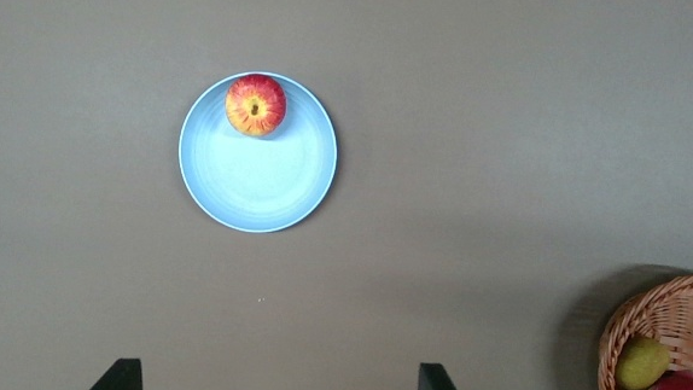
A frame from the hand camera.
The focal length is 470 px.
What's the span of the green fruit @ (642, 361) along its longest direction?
7 cm
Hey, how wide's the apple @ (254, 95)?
7 cm
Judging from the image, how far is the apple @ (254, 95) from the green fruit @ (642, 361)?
55 cm
